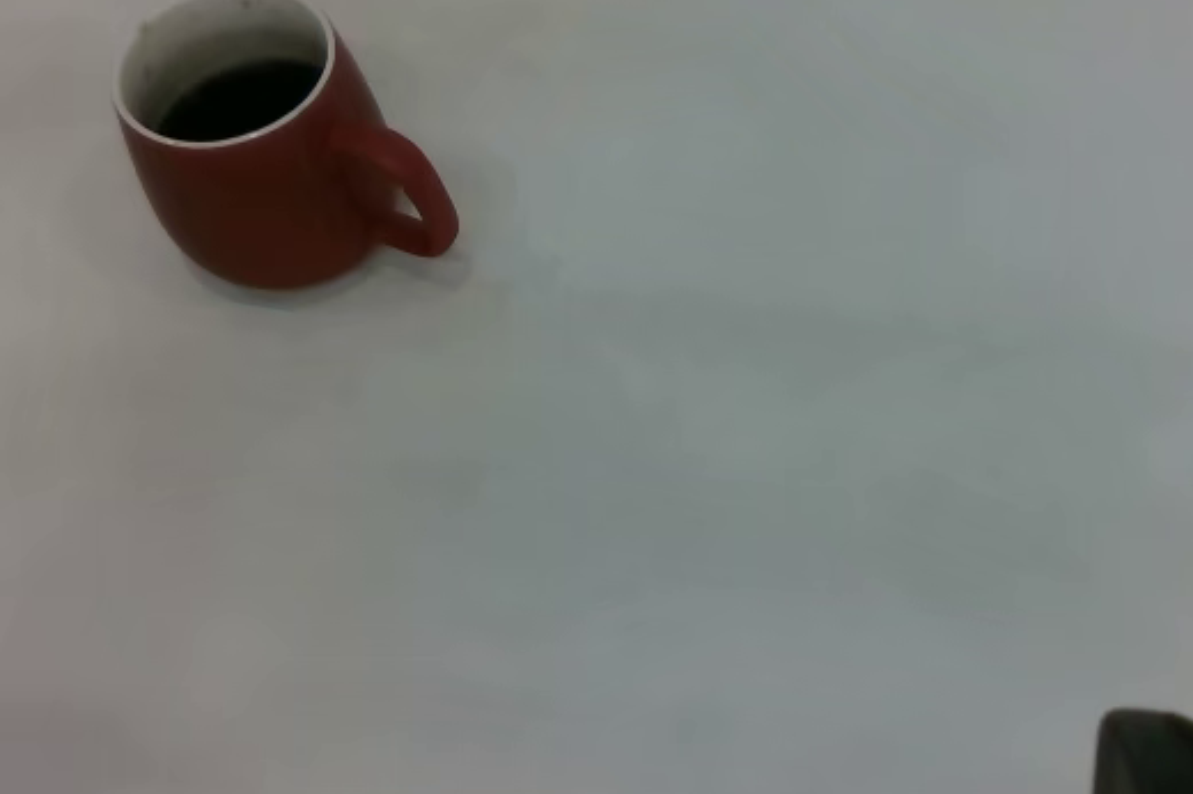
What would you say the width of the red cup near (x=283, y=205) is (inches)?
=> 3.8 in
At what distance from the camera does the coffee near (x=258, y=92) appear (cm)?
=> 54.4 cm.
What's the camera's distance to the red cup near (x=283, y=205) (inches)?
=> Roughly 20.6 in.
